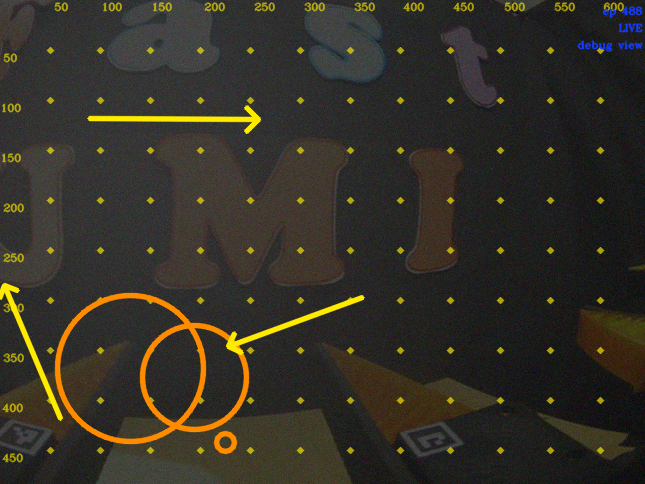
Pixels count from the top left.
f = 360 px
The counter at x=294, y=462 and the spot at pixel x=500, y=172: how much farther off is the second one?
Roughly 26.6 cm.

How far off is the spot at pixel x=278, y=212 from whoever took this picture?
Approximately 69.2 cm.

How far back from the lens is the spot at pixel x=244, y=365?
It's roughly 72.0 cm from the lens.

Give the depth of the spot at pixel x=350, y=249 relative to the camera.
That's 76.4 cm.

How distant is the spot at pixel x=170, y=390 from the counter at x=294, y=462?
Somewhere around 34.2 cm.

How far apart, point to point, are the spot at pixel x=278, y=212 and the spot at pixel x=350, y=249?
I get 18.5 cm.

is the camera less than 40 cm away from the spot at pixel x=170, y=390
no

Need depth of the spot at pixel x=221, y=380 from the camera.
The spot at pixel x=221, y=380 sits about 70.6 cm away.

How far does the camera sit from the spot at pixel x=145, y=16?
It's about 55.6 cm away.

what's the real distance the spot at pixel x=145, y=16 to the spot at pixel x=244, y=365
Approximately 92.0 cm.

